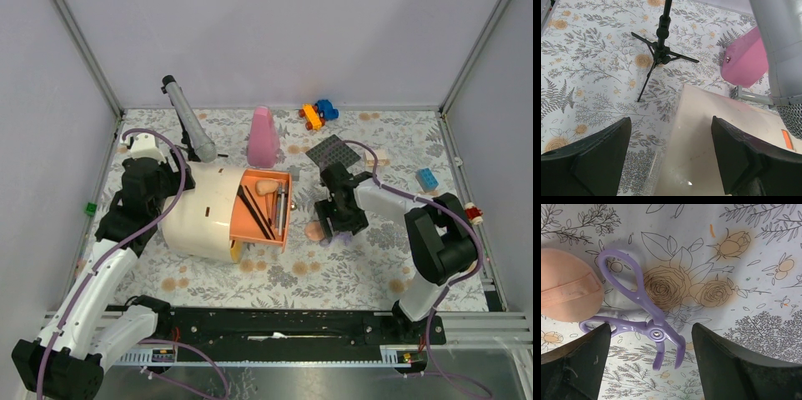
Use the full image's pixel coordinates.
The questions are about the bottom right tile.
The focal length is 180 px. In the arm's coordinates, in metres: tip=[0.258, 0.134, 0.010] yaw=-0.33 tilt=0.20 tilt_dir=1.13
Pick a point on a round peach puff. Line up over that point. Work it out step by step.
Round peach puff: at (556, 289)
Going straight down, the gripper lands at: (651, 325)
Gap right in the picture ≈ -0.063 m
Gap up in the picture ≈ 0.042 m
Picture right, in the arm's axes = (cos(yaw), sin(yaw)) = (cos(-0.33), sin(-0.33)) = (0.946, -0.324)
Picture up, in the arm's axes = (-sin(yaw), cos(yaw)) = (0.324, 0.946)
Move = gap right · picture right + gap up · picture up = -0.063 · (0.946, -0.324) + 0.042 · (0.324, 0.946) = (-0.046, 0.060) m
New position = tip + move = (0.258, 0.134) + (-0.046, 0.060) = (0.212, 0.194) m
Distance to move = √((-0.046)² + 0.060²) = 0.076 m
Lined up to begin with (within 0.02 m)? 0.076 ≥ 0.02, so no
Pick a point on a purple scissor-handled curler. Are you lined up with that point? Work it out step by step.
Purple scissor-handled curler: at (657, 320)
Going straight down, the gripper lands at: (651, 325)
Gap right in the picture ≈ 0.005 m
Gap up in the picture ≈ 0.017 m
Picture right, in the arm's axes = (cos(yaw), sin(yaw)) = (cos(-0.33), sin(-0.33)) = (0.946, -0.324)
Picture up, in the arm's axes = (-sin(yaw), cos(yaw)) = (0.324, 0.946)
Move = gap right · picture right + gap up · picture up = 0.005 · (0.946, -0.324) + 0.017 · (0.324, 0.946) = (0.010, 0.014) m
New position = tip + move = (0.258, 0.134) + (0.010, 0.014) = (0.268, 0.148) m
Distance to move = √(0.010² + 0.014²) = 0.017 m
Lined up (within 0.02 m)? 0.017 < 0.02, so yes
